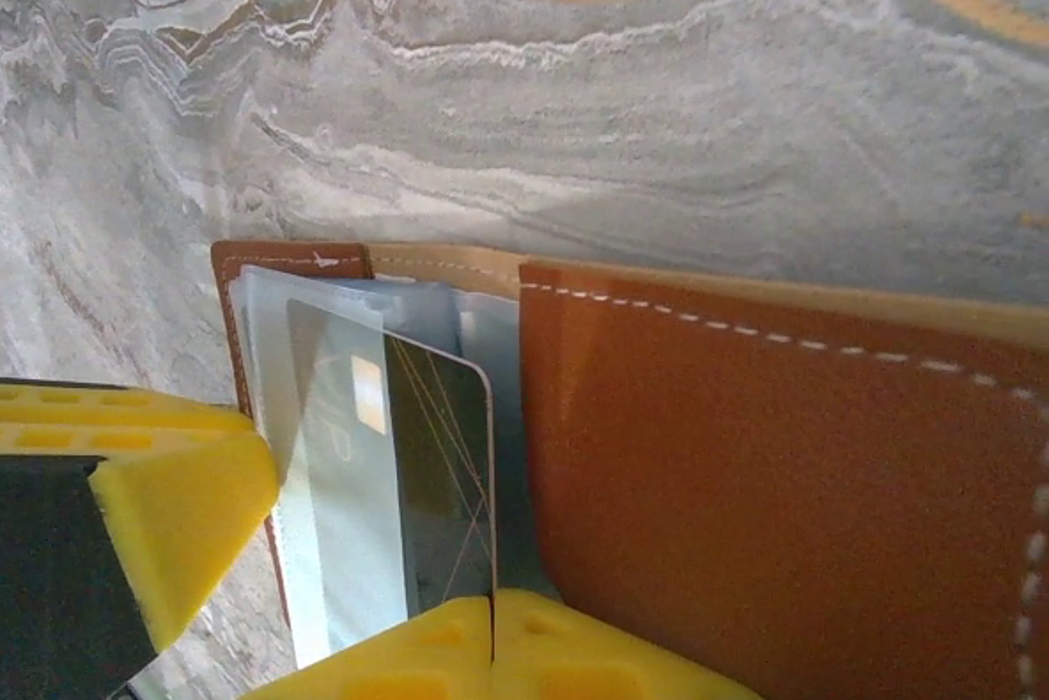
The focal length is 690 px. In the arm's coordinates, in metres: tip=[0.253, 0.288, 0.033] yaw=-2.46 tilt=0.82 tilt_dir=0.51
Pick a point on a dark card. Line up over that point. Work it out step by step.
Dark card: at (442, 474)
Going straight down, the gripper lands at: (579, 572)
Gap right in the image ~ -0.008 m
Gap up in the image ~ 0.021 m
Image right, in the arm's axes = (cos(yaw), sin(yaw)) = (cos(-2.46), sin(-2.46)) = (-0.777, -0.630)
Image up, in the arm's axes = (-sin(yaw), cos(yaw)) = (0.630, -0.777)
Move = gap right * image right + gap up * image up = -0.008 * (-0.777, -0.630) + 0.021 * (0.630, -0.777) = (0.019, -0.011) m
New position = tip + move = (0.253, 0.288) + (0.019, -0.011) = (0.272, 0.277) m
Length of the move = sqrt(0.019**2 + (-0.011)**2) = 0.022 m
Lined up to begin with (within 0.02 m)? 0.022 >= 0.02, so no
